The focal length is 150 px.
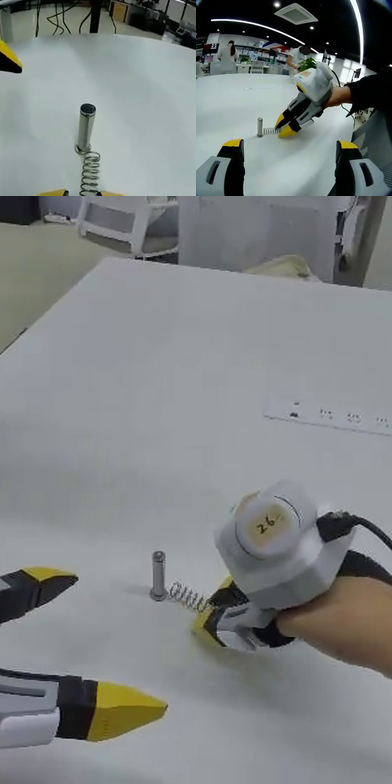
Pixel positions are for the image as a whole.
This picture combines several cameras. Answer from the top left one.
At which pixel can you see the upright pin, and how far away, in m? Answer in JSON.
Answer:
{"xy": [87, 127], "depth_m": 0.115}

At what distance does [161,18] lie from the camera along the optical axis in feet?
13.85

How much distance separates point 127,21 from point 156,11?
113.8 cm

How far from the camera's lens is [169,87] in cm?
27.4

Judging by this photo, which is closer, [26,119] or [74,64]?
[26,119]

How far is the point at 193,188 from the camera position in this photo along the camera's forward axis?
12.4 centimetres

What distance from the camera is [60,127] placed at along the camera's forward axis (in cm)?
16.0

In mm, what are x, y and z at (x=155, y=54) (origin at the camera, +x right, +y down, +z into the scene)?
(172, -135, 406)

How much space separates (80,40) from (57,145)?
315mm

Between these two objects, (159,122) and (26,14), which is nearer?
(159,122)

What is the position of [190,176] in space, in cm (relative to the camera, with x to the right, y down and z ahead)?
(11.7, 8.6, 13.5)

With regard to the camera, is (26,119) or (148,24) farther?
(148,24)

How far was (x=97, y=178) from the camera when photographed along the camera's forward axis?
0.402 ft

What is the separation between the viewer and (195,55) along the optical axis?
22.78 inches

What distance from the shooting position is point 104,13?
544.1 centimetres

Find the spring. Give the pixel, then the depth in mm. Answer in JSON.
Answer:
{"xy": [89, 174], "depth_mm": 124}

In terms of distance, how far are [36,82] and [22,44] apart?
0.20 m

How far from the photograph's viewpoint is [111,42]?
1.336ft

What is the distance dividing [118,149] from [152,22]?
5.14 metres
